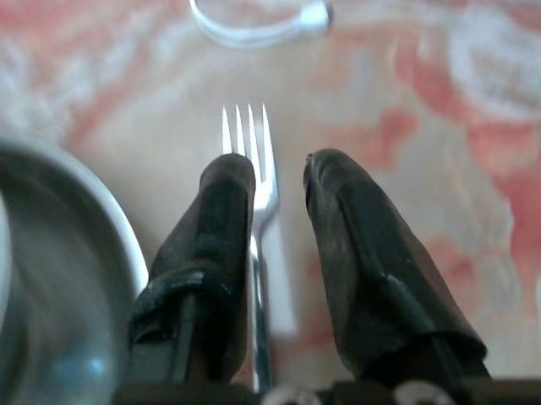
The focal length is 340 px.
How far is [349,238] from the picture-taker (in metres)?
0.064

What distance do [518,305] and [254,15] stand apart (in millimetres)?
217

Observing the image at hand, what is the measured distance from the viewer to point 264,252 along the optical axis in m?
0.141

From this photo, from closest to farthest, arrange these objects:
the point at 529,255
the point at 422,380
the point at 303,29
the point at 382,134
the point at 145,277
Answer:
the point at 422,380 → the point at 145,277 → the point at 529,255 → the point at 382,134 → the point at 303,29

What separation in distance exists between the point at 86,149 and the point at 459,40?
8.87 inches

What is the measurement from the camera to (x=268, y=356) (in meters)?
0.121

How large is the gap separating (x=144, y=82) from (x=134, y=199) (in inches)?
3.20

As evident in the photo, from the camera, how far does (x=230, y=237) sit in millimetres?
65

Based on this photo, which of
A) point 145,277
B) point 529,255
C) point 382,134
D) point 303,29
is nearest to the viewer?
point 145,277

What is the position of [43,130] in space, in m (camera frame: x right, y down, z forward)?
(-0.124, -0.039, 0.187)

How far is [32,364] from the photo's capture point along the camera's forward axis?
112 millimetres

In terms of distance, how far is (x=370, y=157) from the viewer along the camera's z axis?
0.167 meters

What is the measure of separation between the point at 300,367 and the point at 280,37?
0.187 meters

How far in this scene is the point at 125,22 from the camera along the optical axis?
230 millimetres

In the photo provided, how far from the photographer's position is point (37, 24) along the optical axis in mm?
234

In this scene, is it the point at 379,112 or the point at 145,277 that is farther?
the point at 379,112

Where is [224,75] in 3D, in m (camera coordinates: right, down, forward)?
(-0.026, -0.074, 0.200)

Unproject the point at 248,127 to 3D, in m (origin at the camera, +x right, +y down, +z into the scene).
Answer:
(-0.011, -0.038, 0.179)

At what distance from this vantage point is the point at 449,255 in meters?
0.140

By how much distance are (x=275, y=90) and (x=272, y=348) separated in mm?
135

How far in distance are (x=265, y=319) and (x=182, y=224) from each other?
0.232ft

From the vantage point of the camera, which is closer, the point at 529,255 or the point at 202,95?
the point at 529,255

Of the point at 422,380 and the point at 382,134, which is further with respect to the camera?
the point at 382,134
